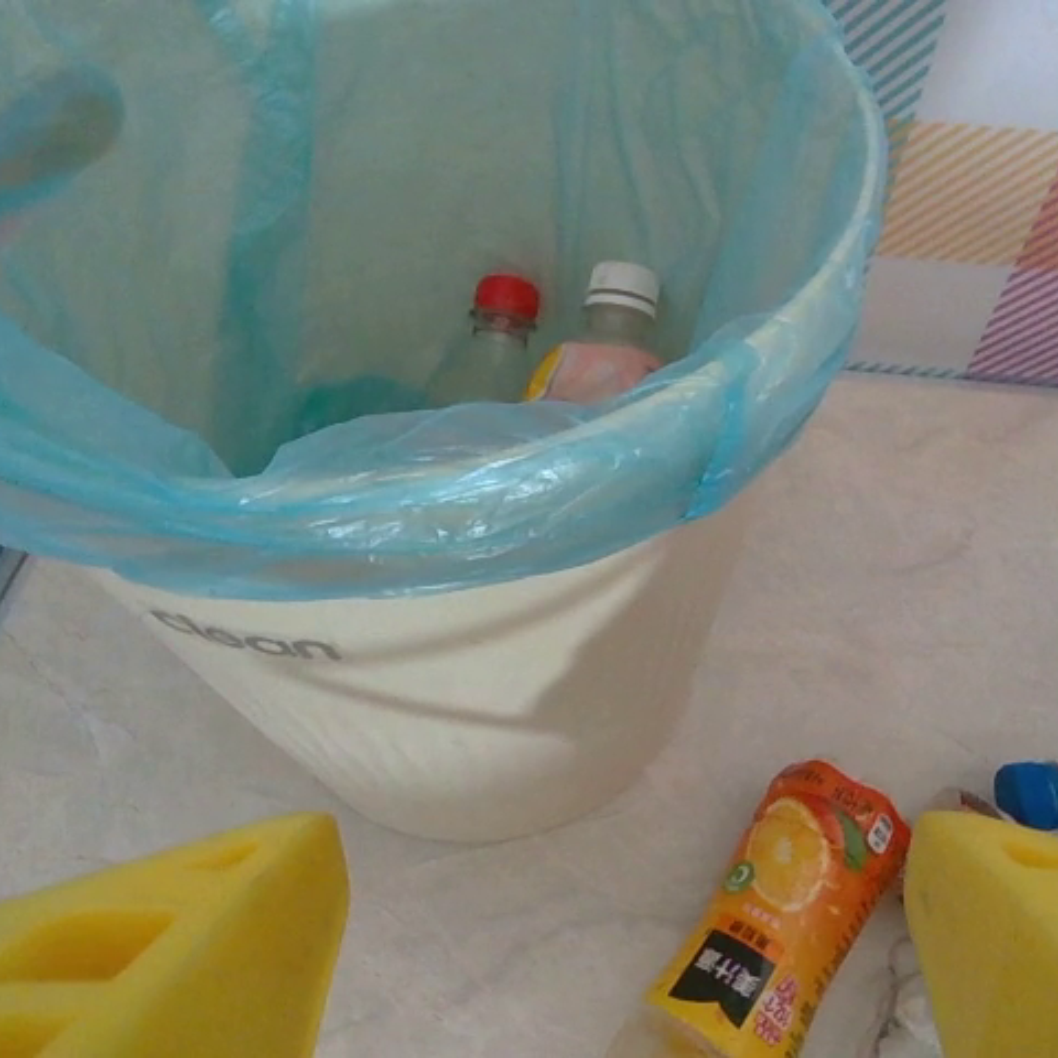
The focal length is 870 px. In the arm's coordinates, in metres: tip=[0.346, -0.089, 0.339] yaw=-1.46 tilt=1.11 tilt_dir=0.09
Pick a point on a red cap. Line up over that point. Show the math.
Red cap: pixel (508, 296)
Going straight down, the gripper lands: below the picture
Error right in the picture ≈ -0.044 m
Error up in the picture ≈ 0.301 m
Picture right, in the arm's axes = (cos(yaw), sin(yaw)) = (cos(-1.46), sin(-1.46)) = (0.111, -0.994)
Picture up, in the arm's axes = (-sin(yaw), cos(yaw)) = (0.994, 0.111)
Move = error right × picture right + error up × picture up = -0.044 × (0.111, -0.994) + 0.301 × (0.994, 0.111) = (0.294, 0.077) m
Goal = tip + move = (0.346, -0.089) + (0.294, 0.077) = (0.640, -0.012) m
Distance to move = √(0.294² + 0.077²) = 0.304 m
Already lined up (within 0.02 m)? 0.304 ≥ 0.02, so no
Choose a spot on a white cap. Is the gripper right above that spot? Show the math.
White cap: pixel (624, 285)
Going straight down, the gripper lands: below the picture
Error right in the picture ≈ 0.008 m
Error up in the picture ≈ 0.272 m
Picture right, in the arm's axes = (cos(yaw), sin(yaw)) = (cos(-1.46), sin(-1.46)) = (0.111, -0.994)
Picture up, in the arm's axes = (-sin(yaw), cos(yaw)) = (0.994, 0.111)
Move = error right × picture right + error up × picture up = 0.008 × (0.111, -0.994) + 0.272 × (0.994, 0.111) = (0.271, 0.022) m
Goal = tip + move = (0.346, -0.089) + (0.271, 0.022) = (0.617, -0.067) m
Distance to move = √(0.271² + 0.022²) = 0.272 m
Lined up (within 0.02 m)? 0.272 ≥ 0.02, so no
